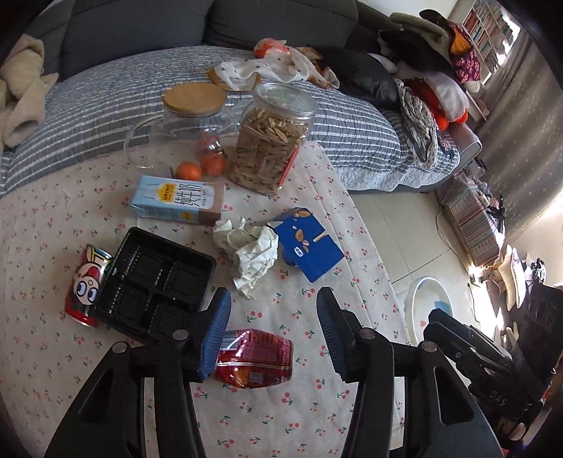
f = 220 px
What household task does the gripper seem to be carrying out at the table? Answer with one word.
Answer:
Tidying
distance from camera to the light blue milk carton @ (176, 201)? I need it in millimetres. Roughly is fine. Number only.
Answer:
234
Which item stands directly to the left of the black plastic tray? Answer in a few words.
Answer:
A red can
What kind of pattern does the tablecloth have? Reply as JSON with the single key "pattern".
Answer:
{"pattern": "small red floral print"}
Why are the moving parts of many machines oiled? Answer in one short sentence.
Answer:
Oil reduces friction and wear between the parts.
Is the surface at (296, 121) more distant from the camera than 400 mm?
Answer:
No.
